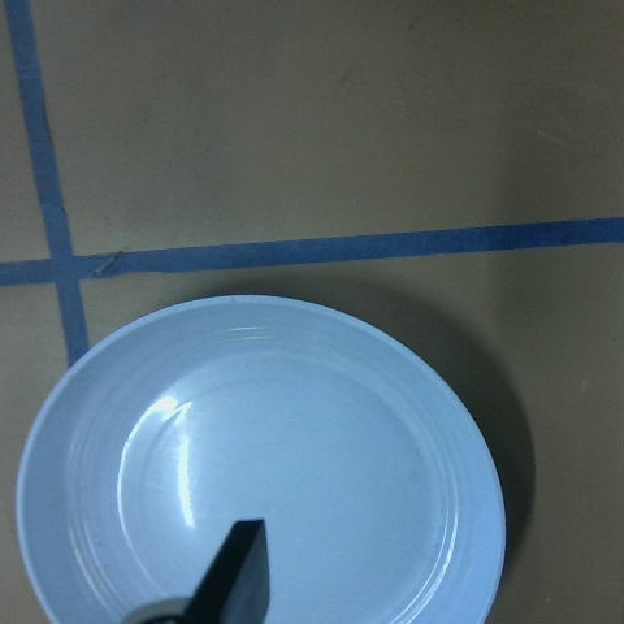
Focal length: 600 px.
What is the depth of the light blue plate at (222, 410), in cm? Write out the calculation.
Actual size: about 18.7 cm
Edges: (22, 460), (490, 460)
Size in the image = 490 - 22 = 468 px
Distance from the camera = focal length * actual size / size in the image = 600 * 18.7 / 468 = 24.0 cm
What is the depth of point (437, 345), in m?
0.253
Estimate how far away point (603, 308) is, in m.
0.249
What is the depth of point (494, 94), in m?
0.234
